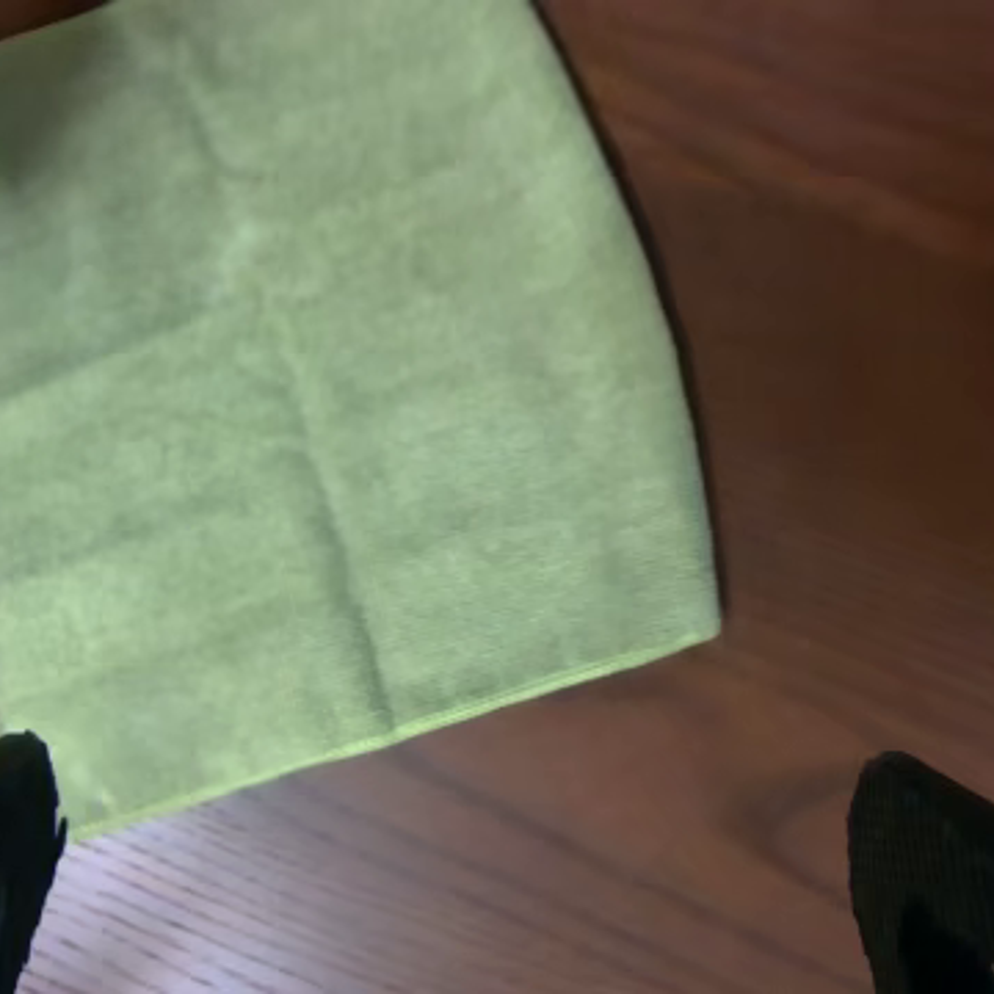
How much farther forward along the gripper's axis is the cloth at (294, 443) than the fingertips (millimetres)? Just the number.
235
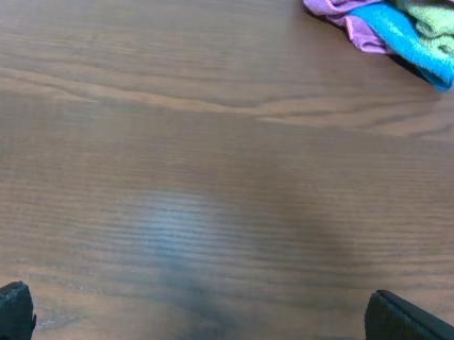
How much farther forward along the gripper's axis is the blue cloth at (389, 22) than the fingertips (millimetres)? Just the number.
345
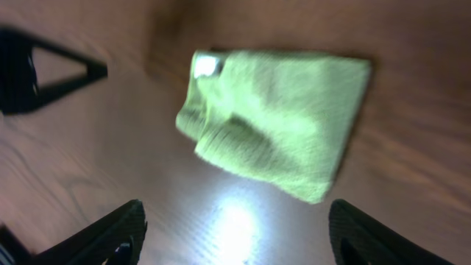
How much farther forward along the gripper's axis is the cloth at (266, 116) than the fingertips (millimetres)? Just the number.
142
